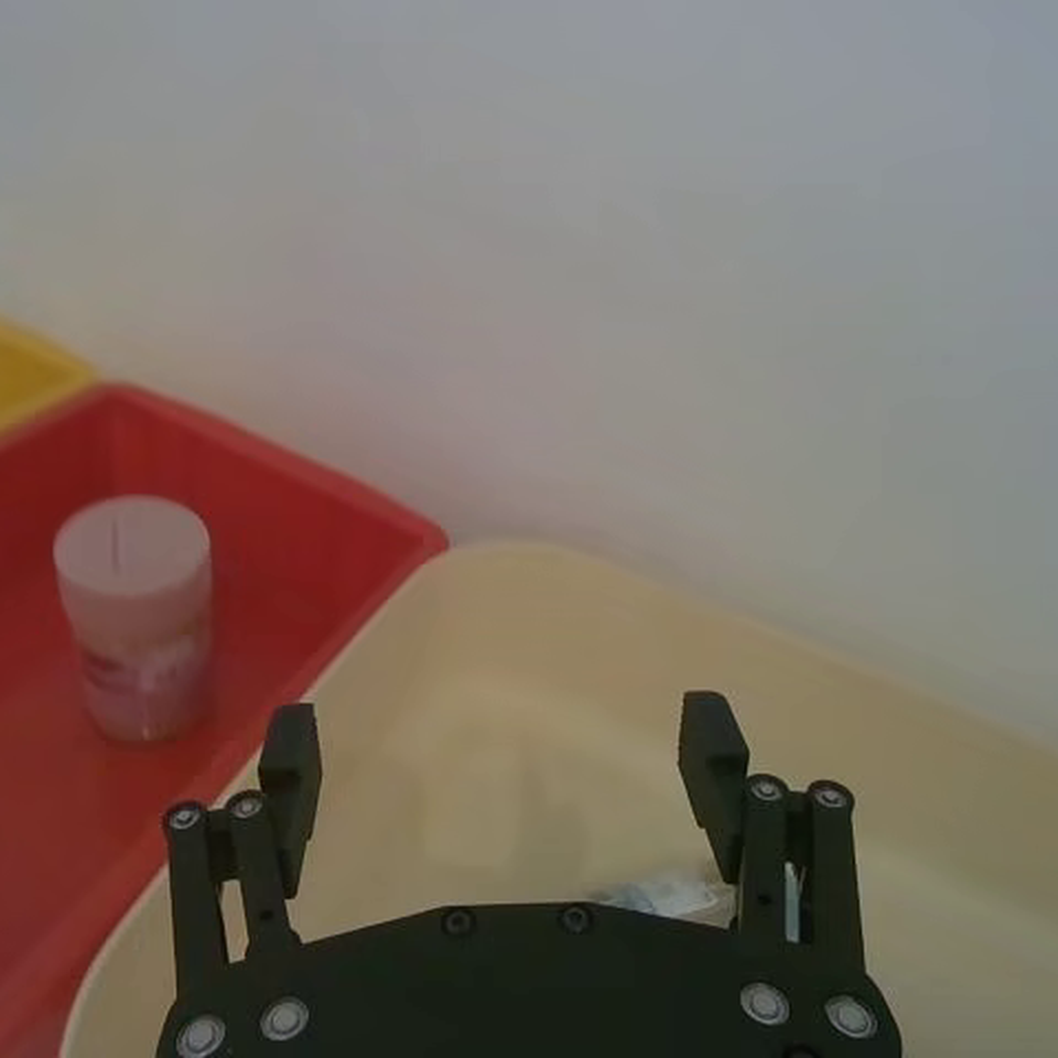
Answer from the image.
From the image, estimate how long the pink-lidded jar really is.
8.9 centimeters

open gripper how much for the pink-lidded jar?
4.5 centimeters

